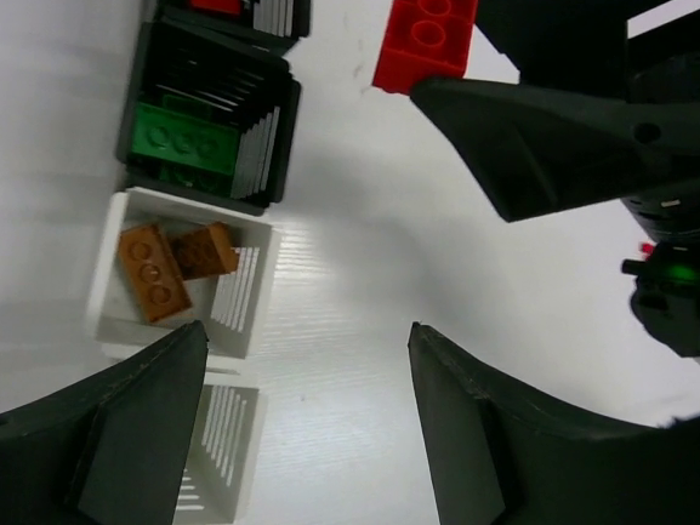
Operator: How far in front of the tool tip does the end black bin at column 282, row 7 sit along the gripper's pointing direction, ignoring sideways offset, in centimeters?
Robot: 21.3
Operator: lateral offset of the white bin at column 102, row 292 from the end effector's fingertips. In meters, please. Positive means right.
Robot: -0.097
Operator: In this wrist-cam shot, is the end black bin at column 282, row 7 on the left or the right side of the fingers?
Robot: left
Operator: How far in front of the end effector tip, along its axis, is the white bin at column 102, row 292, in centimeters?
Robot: 5.5
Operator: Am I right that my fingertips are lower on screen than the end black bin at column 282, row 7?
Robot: yes
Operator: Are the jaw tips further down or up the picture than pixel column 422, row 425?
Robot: up
